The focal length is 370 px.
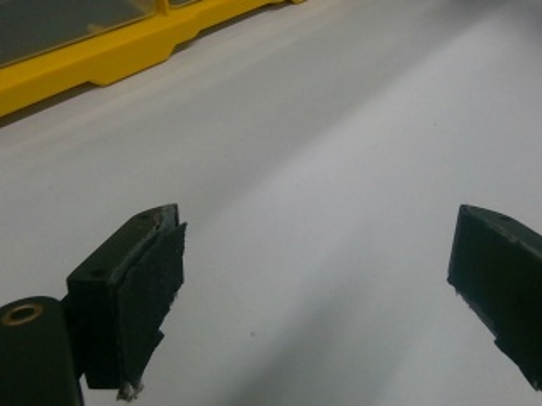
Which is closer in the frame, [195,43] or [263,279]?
[263,279]

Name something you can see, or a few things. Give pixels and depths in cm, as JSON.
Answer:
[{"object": "case", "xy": [53, 76], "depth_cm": 21.3}]

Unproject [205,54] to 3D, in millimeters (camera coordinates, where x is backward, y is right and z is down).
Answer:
(-271, -48, -109)

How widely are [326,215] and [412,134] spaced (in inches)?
3.72

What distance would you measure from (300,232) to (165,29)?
167 mm

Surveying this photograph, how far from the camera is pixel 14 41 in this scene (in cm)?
20.2

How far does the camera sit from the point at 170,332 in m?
0.16

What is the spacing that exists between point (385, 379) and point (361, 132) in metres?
0.15

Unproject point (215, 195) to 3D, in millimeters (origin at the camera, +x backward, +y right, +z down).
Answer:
(-199, -29, -4)

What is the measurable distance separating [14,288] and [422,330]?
181 mm

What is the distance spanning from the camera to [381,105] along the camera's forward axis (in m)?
0.26

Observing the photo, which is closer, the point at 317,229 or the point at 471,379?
the point at 471,379

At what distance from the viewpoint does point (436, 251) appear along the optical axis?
0.626 ft

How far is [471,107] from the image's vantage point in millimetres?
265

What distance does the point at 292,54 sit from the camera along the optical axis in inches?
11.09

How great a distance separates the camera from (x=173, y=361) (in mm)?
149

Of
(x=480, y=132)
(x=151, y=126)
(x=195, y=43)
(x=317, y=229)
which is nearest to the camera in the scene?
(x=317, y=229)

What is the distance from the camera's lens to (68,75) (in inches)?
8.61
